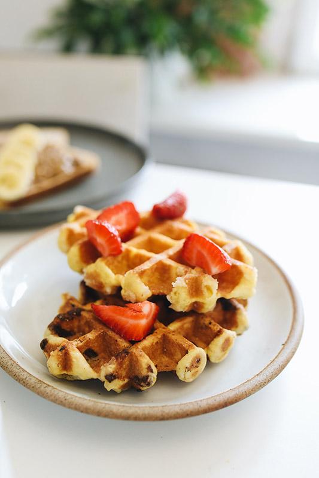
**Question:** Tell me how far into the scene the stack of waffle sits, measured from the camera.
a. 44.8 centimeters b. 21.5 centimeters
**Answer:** a

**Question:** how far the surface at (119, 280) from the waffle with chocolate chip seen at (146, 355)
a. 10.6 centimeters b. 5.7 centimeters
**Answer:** b

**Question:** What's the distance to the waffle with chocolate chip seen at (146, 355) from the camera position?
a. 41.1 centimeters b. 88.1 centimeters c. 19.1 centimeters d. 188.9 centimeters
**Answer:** a

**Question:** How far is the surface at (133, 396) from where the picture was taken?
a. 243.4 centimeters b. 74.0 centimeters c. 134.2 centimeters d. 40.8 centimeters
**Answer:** d

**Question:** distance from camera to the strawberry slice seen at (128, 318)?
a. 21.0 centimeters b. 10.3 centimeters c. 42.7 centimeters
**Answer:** c

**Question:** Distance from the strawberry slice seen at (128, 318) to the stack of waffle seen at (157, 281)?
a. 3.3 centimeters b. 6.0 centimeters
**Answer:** a

